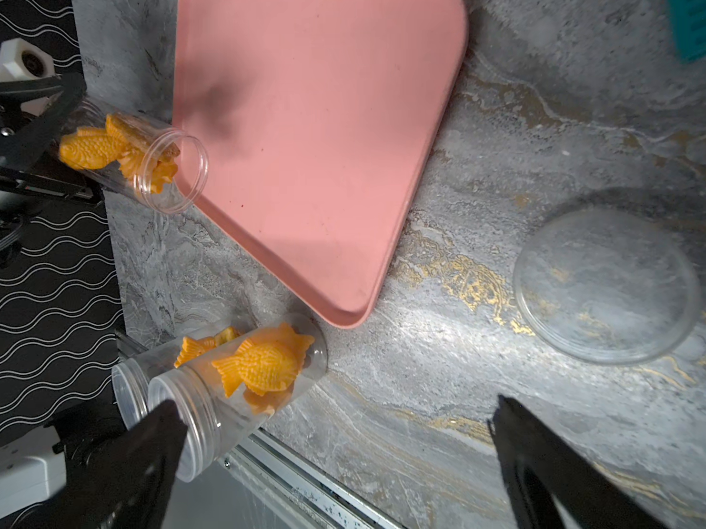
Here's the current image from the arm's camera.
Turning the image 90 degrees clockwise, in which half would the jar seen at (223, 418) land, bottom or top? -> top
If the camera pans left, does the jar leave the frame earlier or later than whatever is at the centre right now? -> later
